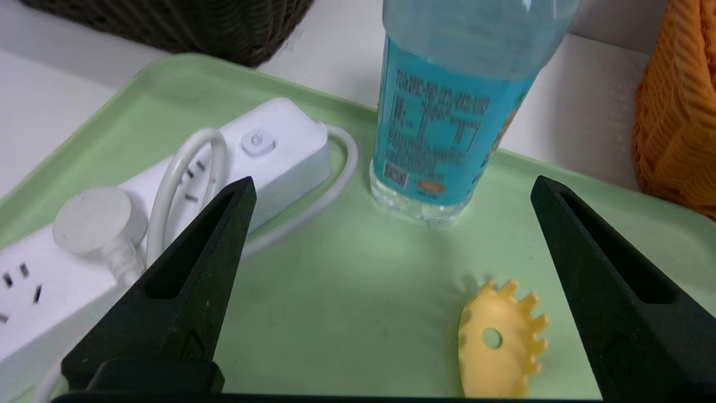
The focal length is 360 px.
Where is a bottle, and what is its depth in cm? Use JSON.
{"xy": [471, 48], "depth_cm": 10.8}
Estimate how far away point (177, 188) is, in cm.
17.6
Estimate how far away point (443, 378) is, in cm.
16.7
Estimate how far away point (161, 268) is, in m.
0.08
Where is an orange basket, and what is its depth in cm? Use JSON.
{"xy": [674, 122], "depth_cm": 18.0}
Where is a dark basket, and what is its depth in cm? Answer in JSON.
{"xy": [235, 29], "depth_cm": 23.0}
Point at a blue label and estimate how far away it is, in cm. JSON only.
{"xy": [446, 109], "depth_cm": 13.0}
